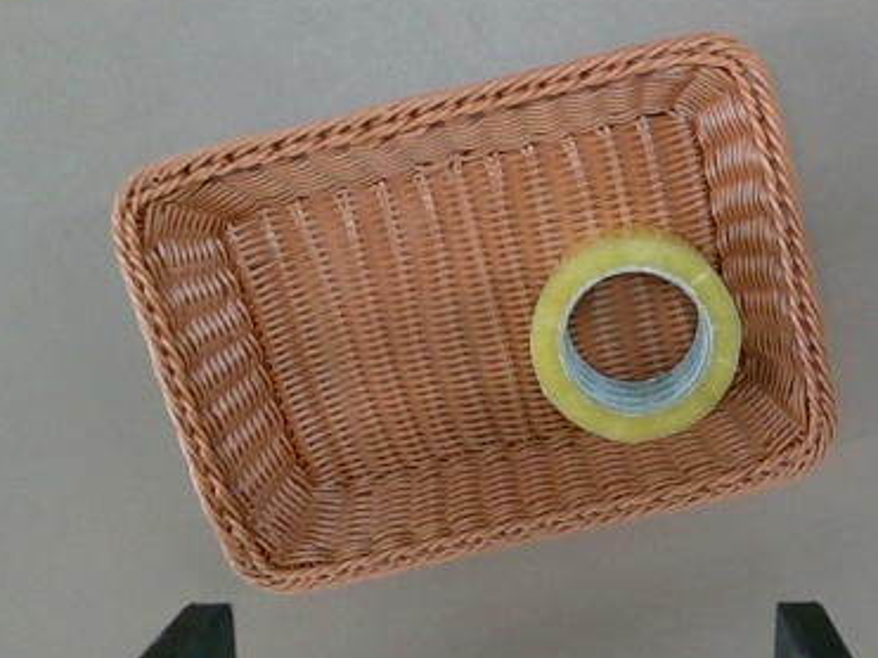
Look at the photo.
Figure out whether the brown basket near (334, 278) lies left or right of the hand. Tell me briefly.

Left for the brown basket.

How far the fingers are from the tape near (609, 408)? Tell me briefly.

346 mm in a straight line.

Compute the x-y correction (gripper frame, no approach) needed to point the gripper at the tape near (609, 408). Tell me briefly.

Shift 34 mm right and 40 mm down.

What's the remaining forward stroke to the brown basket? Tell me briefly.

Estimated 373 mm.

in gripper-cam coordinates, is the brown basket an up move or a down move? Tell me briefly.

Needs to go up.

